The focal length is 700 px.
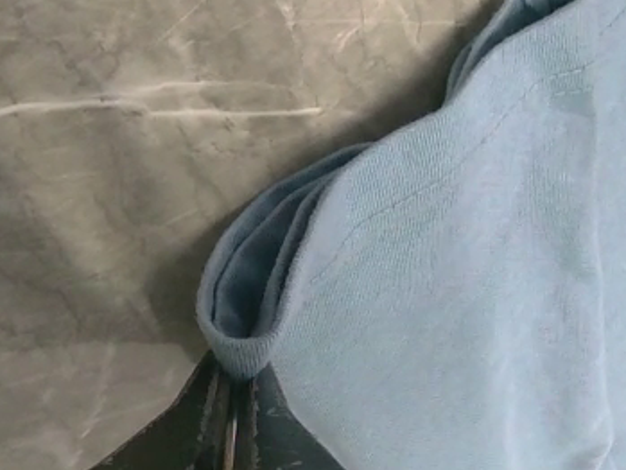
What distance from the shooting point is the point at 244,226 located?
0.14m

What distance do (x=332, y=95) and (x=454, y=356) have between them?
0.09 m

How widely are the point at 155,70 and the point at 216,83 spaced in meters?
0.01

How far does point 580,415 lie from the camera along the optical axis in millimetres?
238

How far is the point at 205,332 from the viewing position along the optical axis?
0.442 ft

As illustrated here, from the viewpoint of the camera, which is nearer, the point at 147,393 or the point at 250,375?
the point at 250,375

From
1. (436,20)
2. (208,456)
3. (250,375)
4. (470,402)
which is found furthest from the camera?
(470,402)

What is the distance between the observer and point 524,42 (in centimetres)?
15.8

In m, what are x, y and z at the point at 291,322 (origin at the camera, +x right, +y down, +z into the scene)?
(-0.005, 0.019, 0.155)

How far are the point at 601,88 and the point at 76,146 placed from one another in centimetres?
13.0

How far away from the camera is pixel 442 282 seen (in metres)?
0.18

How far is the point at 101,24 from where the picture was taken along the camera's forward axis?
115 mm

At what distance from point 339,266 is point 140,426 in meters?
0.06

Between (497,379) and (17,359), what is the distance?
135mm

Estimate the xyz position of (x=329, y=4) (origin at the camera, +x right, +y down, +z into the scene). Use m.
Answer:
(0.003, -0.043, 0.136)

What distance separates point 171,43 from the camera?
0.403ft

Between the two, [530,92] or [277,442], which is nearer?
[277,442]

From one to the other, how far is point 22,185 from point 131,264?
27 mm

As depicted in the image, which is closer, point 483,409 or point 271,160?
point 271,160

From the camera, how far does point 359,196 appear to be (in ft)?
0.50

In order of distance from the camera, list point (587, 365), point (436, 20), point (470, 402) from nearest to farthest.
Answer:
point (436, 20) < point (470, 402) < point (587, 365)

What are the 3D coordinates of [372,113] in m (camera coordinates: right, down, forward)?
(0.012, -0.025, 0.152)

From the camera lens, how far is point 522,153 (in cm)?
17.3
